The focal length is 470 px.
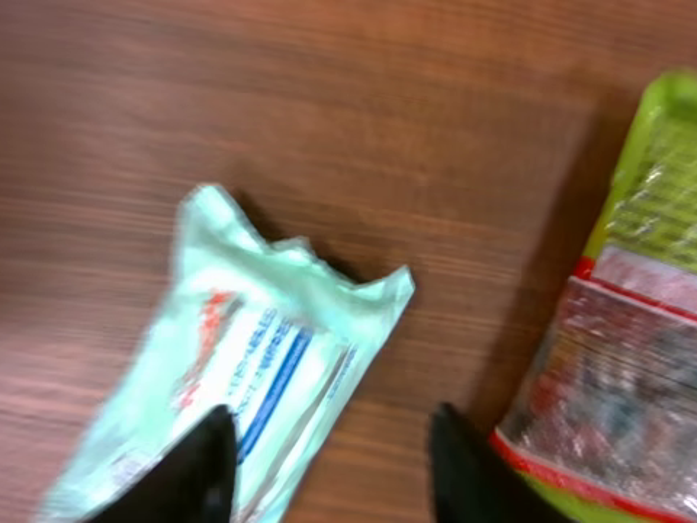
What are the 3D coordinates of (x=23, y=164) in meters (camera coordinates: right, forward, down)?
(-0.112, 0.158, -0.033)

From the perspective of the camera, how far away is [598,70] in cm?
16.2

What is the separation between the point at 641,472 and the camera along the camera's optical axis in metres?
0.17

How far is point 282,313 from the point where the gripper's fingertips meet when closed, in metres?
0.07

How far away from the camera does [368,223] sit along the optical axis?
17.0 centimetres

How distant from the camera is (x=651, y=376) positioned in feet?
0.54

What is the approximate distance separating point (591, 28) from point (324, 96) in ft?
0.30

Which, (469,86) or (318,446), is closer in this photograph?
(469,86)

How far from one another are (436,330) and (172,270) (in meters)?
0.10

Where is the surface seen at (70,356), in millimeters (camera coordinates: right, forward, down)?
(-106, 175, 36)

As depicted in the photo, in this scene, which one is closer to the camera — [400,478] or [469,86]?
[469,86]

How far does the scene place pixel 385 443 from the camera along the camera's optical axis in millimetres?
191

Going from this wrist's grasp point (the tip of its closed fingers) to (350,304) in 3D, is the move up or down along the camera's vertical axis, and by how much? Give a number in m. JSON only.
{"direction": "up", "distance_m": 0.019}

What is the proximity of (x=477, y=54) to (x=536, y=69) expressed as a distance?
0.02m

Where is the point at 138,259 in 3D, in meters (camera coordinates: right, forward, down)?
(-0.076, 0.168, -0.001)

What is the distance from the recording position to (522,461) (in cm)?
17.4

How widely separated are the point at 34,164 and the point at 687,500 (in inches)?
10.32

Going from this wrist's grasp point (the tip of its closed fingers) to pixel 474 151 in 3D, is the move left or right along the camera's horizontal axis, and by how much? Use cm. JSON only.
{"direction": "right", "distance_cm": 4.7}

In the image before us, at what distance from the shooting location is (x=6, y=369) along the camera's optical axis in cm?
17.5

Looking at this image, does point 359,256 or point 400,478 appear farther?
point 400,478

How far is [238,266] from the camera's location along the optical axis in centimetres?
15.7

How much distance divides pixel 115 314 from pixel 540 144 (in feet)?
0.54

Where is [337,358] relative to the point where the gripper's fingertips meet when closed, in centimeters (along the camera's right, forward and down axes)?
(-0.1, 6.9, 0.0)

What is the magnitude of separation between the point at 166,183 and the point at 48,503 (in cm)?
14.2

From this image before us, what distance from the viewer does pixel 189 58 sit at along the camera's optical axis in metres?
0.15
